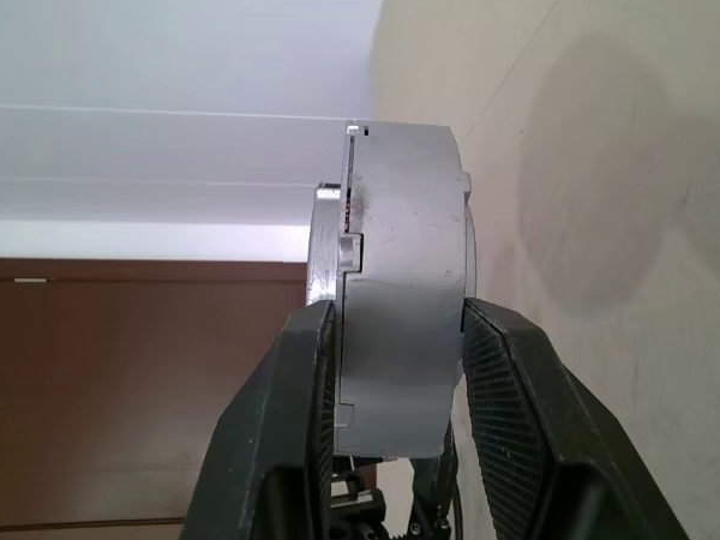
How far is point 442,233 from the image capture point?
0.327 feet

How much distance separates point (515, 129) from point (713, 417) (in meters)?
0.157

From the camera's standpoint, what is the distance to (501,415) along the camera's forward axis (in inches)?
2.98

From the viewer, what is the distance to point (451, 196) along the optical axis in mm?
105

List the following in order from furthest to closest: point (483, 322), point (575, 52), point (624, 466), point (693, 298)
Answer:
1. point (575, 52)
2. point (693, 298)
3. point (483, 322)
4. point (624, 466)

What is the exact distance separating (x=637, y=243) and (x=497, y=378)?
10.0cm

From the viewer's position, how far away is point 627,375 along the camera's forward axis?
15.5cm

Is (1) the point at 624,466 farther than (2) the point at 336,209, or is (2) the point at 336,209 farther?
(2) the point at 336,209

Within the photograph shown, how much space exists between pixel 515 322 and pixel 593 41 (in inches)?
5.46

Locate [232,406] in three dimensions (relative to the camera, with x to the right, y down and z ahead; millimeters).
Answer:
(-18, 20, 68)

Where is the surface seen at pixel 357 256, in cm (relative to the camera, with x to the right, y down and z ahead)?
(-0.1, -0.3, 9.6)

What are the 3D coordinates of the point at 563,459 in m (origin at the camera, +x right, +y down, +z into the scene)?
(0.026, 0.024, 0.060)

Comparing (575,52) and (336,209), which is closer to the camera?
(336,209)

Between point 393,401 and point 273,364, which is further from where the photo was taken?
point 393,401

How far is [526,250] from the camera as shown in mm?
226

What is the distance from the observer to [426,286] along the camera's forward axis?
95 millimetres

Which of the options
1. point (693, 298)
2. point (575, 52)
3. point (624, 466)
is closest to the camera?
point (624, 466)

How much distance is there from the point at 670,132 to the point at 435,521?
221 millimetres

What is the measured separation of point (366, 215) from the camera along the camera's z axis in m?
0.100

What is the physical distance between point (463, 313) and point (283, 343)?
39mm

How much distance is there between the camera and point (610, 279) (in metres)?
0.163

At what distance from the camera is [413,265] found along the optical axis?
96 mm

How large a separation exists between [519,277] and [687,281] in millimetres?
105
